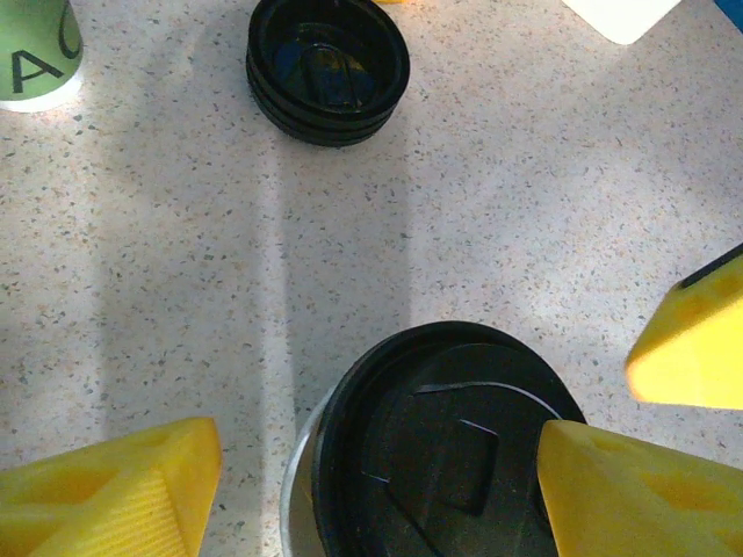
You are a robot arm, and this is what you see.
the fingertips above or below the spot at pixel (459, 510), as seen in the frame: Above.
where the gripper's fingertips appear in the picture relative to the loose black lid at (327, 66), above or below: Below.
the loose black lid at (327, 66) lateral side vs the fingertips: Left.
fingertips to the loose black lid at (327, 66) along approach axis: 8.7 in.
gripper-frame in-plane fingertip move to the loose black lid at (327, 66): 1.2 in left; 2.5 in up.
